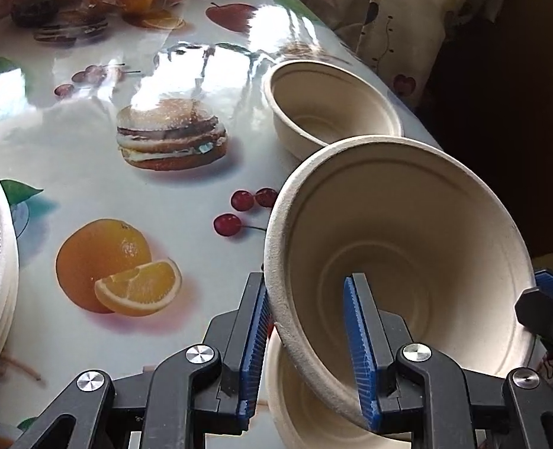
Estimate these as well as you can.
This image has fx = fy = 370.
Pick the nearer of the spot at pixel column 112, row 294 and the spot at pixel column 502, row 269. the spot at pixel column 502, row 269
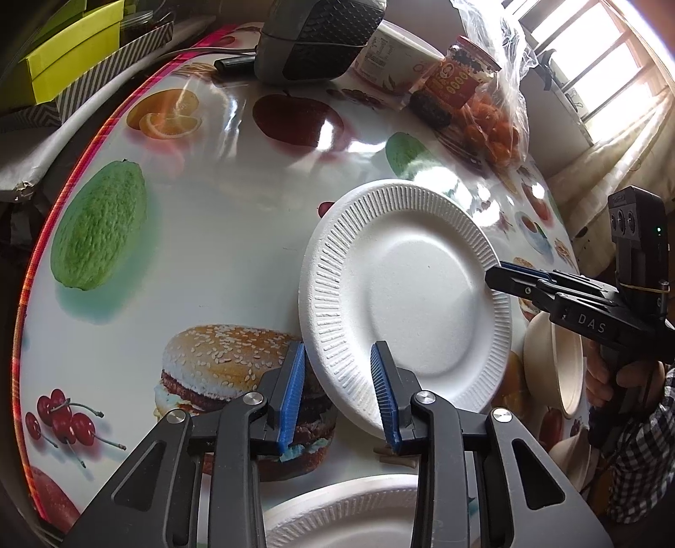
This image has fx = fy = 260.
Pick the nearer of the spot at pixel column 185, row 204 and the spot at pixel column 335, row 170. the spot at pixel column 185, row 204
